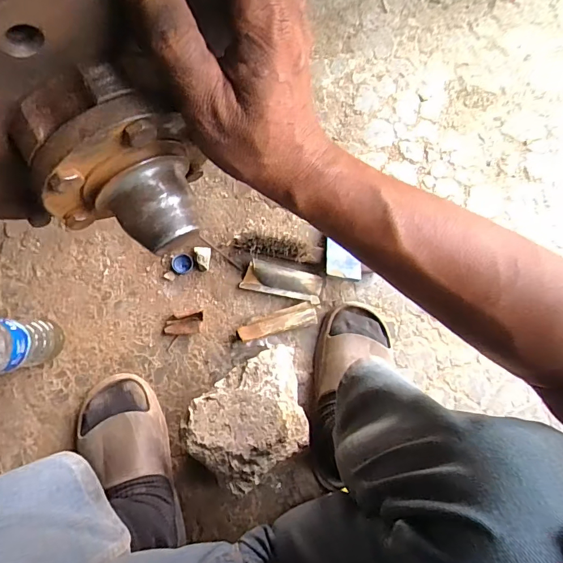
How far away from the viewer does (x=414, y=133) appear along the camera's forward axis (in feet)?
2.357

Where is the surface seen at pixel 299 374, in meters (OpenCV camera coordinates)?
(0.029, 0.150, 0.659)

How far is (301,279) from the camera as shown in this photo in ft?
2.154

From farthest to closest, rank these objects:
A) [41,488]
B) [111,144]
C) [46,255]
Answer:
[46,255], [41,488], [111,144]

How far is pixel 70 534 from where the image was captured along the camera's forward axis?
0.393 meters

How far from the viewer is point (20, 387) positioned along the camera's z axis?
604mm

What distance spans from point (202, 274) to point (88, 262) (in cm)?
17.5

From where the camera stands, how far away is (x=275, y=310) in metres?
0.667

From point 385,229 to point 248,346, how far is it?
1.495 ft

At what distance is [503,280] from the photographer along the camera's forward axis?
23.6cm

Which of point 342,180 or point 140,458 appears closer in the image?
point 342,180

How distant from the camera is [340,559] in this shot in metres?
0.307

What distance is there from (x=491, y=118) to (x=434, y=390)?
1.611 ft

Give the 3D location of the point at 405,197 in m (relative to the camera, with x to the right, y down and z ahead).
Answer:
(0.073, -0.050, 0.241)

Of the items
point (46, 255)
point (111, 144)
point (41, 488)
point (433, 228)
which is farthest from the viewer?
point (46, 255)

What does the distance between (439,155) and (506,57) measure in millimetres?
229

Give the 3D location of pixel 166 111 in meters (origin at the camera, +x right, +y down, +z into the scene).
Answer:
(-0.060, -0.090, 0.216)

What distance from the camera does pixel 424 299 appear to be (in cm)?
26.7

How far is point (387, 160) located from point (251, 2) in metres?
0.574

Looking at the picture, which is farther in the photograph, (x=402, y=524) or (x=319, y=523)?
(x=319, y=523)

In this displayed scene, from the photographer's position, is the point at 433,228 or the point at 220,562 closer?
the point at 433,228

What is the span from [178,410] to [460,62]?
765 mm

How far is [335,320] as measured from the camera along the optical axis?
65.1 centimetres
